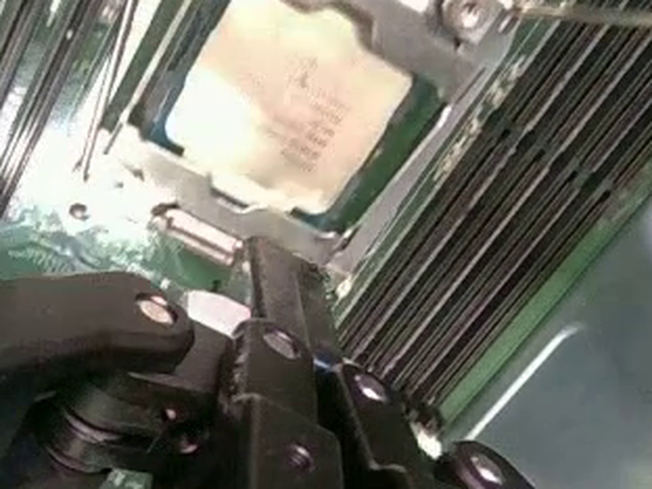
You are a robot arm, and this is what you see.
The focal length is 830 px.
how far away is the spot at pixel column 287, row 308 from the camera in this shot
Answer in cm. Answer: 14.3 cm.
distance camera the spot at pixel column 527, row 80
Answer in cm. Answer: 19.7 cm.
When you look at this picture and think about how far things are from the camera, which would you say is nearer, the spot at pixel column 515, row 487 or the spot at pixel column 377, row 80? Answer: The spot at pixel column 515, row 487.
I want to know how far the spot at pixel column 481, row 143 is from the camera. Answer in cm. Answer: 20.2 cm.
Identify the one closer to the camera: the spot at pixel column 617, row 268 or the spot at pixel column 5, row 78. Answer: The spot at pixel column 5, row 78.
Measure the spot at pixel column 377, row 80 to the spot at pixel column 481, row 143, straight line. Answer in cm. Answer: 3.3 cm.
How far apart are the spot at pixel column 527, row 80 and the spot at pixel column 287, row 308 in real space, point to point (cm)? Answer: 8.9 cm.
